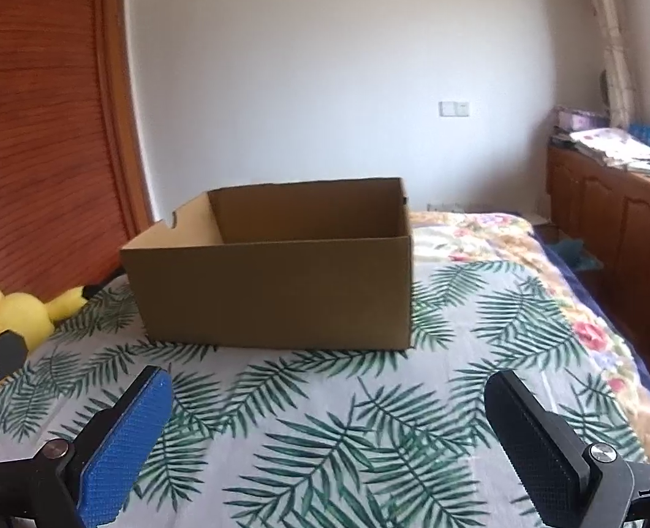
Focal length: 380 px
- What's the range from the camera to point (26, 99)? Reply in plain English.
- From where the picture was taken, point (26, 99) is about 2.5 feet away.
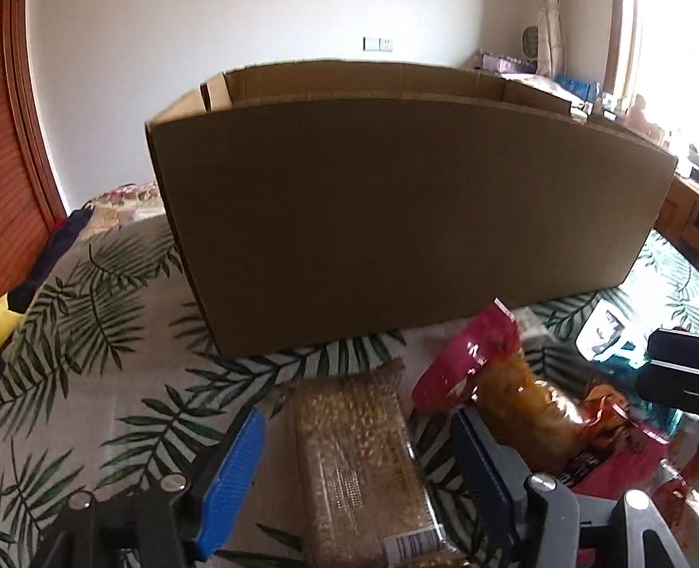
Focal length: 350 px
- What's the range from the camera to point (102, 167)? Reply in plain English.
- From where the picture was taken, point (102, 167) is about 5.0 feet away.
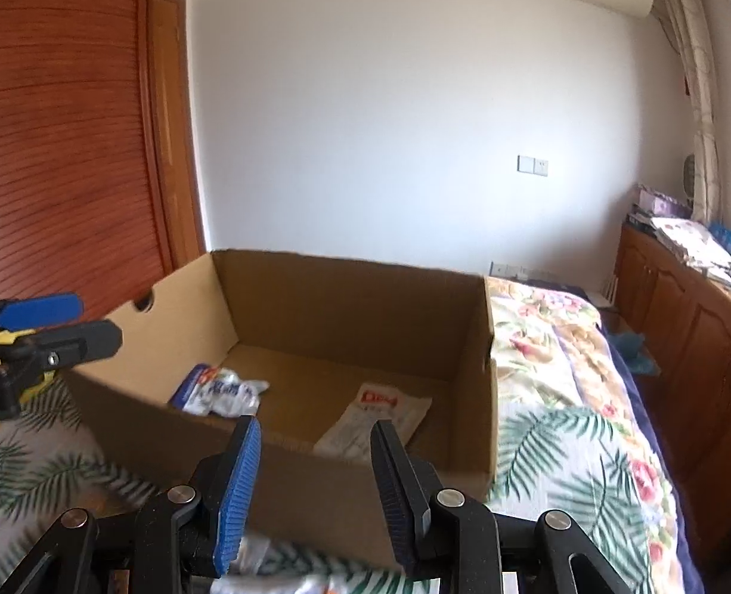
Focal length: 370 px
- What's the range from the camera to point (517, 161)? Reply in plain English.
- From where the picture was taken, point (517, 161) is about 5.6 feet away.
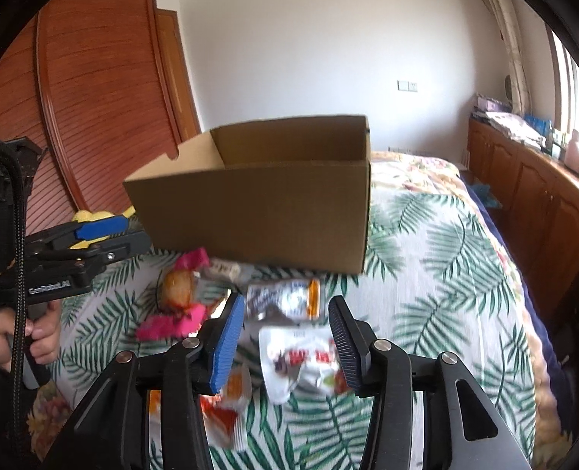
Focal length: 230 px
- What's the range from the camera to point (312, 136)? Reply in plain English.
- From where the picture was taken, point (312, 136) is about 1.2 feet away.
